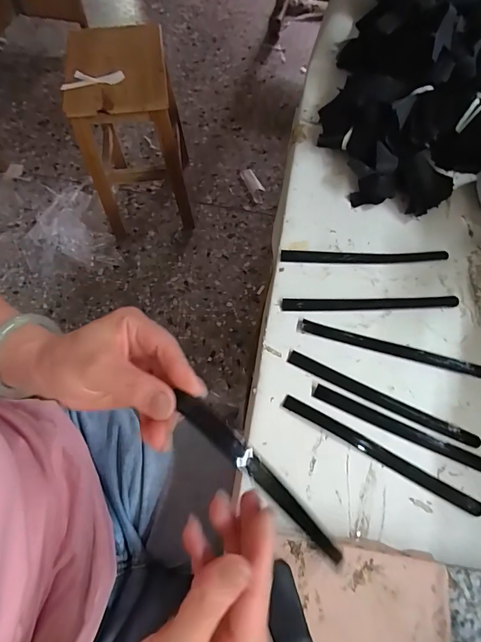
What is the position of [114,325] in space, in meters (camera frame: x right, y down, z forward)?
(-0.086, 0.003, 0.264)

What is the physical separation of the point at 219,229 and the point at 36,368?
111.1 cm

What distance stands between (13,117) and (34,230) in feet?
1.891

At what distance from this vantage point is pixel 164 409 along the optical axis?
0.234 metres

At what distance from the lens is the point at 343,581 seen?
27.3 cm

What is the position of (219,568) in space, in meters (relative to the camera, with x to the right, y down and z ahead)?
(-0.011, 0.132, 0.206)

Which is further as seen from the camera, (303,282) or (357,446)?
(303,282)

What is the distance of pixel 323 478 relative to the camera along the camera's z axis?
1.069 ft

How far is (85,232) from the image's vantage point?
1237mm

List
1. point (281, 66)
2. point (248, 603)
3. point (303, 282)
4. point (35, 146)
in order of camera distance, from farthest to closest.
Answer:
point (281, 66) > point (35, 146) > point (303, 282) > point (248, 603)

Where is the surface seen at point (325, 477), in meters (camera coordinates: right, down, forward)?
(0.071, 0.132, 0.326)

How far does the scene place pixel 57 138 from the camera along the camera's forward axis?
146.4 cm

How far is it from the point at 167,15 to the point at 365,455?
2.192 m

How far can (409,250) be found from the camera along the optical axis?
42.3 cm

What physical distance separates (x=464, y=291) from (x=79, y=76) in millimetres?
959

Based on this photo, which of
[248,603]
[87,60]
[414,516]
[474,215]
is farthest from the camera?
[87,60]

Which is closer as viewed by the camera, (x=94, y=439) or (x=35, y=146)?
(x=94, y=439)

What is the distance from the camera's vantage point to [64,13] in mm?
1540

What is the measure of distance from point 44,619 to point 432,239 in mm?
501

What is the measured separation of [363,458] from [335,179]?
314 mm

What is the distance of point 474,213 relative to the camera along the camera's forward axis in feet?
1.462

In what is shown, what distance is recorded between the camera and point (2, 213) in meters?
1.344

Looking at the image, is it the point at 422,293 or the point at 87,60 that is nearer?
the point at 422,293
